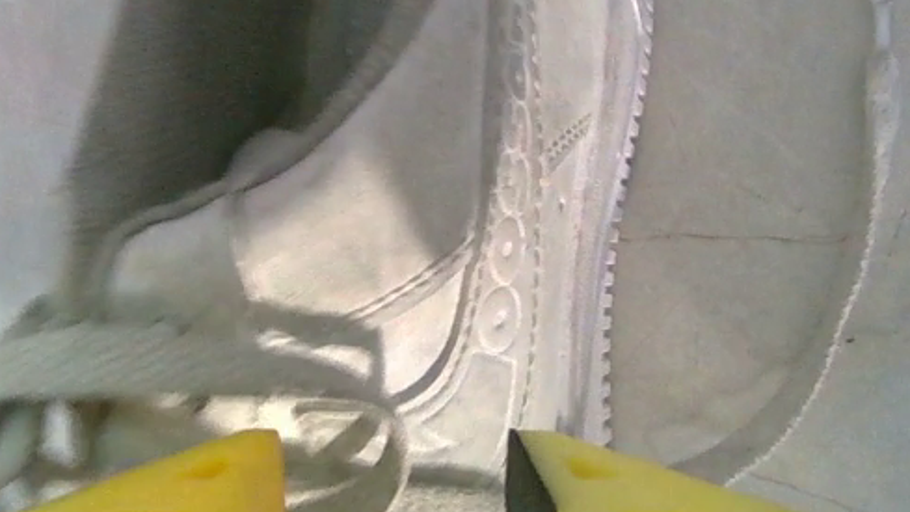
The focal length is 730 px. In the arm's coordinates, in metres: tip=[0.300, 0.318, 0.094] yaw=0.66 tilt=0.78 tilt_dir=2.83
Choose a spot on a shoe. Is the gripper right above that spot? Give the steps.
Shoe: pixel (348, 172)
Spot straight below the gripper: (463, 442)
Gap right in the image ≈ -0.002 m
Gap up in the image ≈ 0.037 m
Image right, in the arm's axes = (cos(yaw), sin(yaw)) = (cos(0.66), sin(0.66)) = (0.790, 0.613)
Image up, in the arm's axes = (-sin(yaw), cos(yaw)) = (-0.613, 0.790)
Move = gap right · image right + gap up · image up = -0.002 · (0.790, 0.613) + 0.037 · (-0.613, 0.790) = (-0.024, 0.028) m
Goal = tip + move = (0.300, 0.318) + (-0.024, 0.028) = (0.276, 0.346) m
Distance to move = √((-0.024)² + 0.028²) = 0.037 m
Lined up (within 0.02 m)? 0.037 ≥ 0.02, so no
